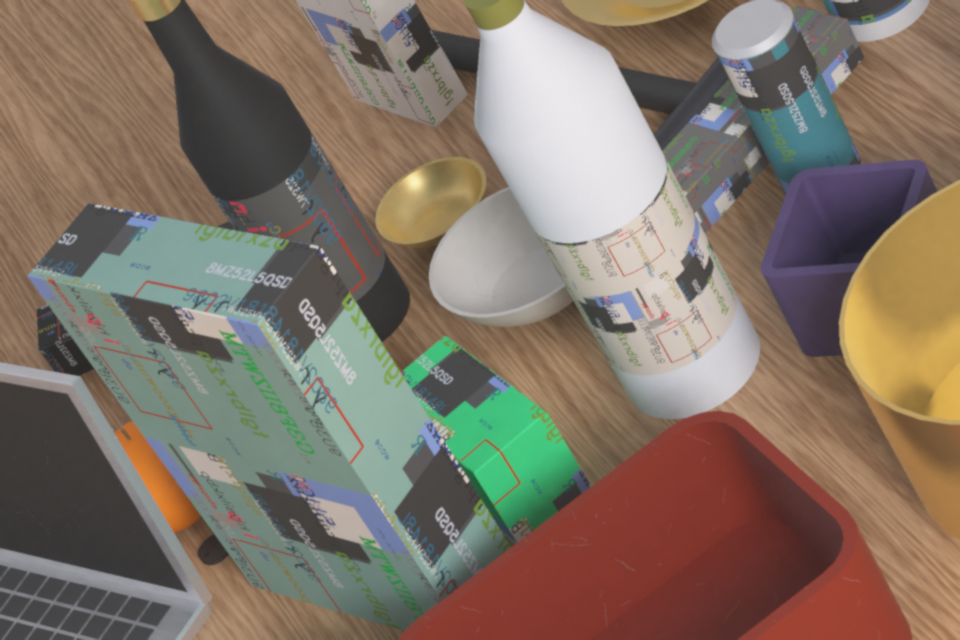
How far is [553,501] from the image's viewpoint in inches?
72.91

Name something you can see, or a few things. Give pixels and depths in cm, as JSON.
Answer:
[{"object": "box", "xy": [272, 410], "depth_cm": 170.9}, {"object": "bottle", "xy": [268, 161], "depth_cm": 194.7}]

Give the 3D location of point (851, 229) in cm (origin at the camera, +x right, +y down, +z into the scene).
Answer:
(22.8, -5.5, 189.6)

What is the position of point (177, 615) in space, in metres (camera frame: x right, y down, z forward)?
(-0.188, 0.184, 1.926)

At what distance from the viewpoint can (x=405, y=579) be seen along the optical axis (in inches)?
70.31

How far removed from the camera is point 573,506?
5.671 ft

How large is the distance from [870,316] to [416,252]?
1.490 feet

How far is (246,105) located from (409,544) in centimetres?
33.6

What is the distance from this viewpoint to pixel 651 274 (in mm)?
1801

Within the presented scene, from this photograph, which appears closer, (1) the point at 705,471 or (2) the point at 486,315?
(1) the point at 705,471

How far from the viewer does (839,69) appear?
203.2cm

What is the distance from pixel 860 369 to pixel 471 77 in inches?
23.38

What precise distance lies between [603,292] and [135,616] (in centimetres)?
37.6

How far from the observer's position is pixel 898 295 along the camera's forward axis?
1755 mm

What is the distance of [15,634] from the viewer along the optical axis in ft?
6.490

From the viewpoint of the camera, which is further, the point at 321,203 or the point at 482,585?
the point at 321,203

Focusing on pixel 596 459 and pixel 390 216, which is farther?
pixel 390 216

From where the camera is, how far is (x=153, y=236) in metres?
1.733
